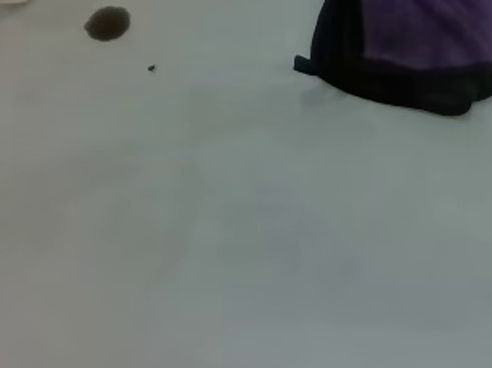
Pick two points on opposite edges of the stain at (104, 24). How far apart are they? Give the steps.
Real span: about 2.6 cm
Opposite edges: (86, 24), (129, 24)
Span in pixels = 129 - 86 = 43 px
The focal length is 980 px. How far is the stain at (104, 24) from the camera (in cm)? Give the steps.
Distance = focal length * real span / span in pixels = 980 * 2.6 / 43 = 59.3 cm
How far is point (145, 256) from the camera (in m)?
0.52
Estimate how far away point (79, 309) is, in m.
0.50
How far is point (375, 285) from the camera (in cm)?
50.8
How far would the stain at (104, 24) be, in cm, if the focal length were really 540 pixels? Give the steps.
Distance = focal length * real span / span in pixels = 540 * 2.6 / 43 = 32.7 cm
